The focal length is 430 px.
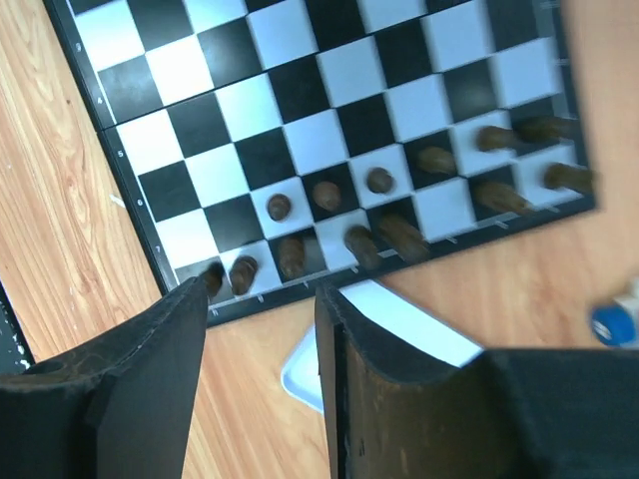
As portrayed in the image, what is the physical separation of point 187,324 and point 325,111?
0.574 feet

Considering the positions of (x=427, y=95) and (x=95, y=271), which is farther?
(x=95, y=271)

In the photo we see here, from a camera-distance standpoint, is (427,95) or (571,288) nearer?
(427,95)

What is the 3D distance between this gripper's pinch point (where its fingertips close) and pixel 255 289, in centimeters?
13.1

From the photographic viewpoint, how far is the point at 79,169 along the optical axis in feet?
0.874

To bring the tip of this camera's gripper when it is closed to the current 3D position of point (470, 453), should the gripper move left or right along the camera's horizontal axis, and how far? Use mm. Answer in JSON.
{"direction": "right", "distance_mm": 35}

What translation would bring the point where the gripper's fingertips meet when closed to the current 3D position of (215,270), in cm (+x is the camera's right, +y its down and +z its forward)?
(-4.6, 0.3, 12.3)

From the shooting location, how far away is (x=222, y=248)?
268 mm

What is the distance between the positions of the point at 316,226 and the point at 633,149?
0.680 ft

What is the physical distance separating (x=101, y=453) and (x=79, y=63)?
0.819 feet

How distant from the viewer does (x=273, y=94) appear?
0.250m

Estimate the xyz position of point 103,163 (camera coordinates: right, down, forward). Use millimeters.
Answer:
(-141, -50, 267)

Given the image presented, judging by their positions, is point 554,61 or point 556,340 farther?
point 556,340

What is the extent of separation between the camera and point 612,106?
0.283m

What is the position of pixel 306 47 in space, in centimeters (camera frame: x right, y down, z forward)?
(-0.8, -11.0, 24.5)

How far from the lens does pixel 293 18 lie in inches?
9.49

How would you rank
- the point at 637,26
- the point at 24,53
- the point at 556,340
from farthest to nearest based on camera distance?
the point at 556,340 > the point at 637,26 > the point at 24,53

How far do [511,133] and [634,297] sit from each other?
0.490 ft

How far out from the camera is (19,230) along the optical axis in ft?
0.892

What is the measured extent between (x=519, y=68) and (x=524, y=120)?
3.0 cm

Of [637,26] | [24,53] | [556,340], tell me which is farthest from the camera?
[556,340]

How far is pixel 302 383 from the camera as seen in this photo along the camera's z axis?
1.015ft

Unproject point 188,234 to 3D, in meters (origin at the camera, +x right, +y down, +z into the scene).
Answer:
(-0.083, -0.004, 0.265)

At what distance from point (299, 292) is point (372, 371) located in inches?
8.30

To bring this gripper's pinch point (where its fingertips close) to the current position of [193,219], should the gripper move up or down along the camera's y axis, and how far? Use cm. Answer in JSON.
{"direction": "up", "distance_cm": 3.0}

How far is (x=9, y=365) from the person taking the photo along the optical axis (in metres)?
0.294

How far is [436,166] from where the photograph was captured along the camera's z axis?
253 mm
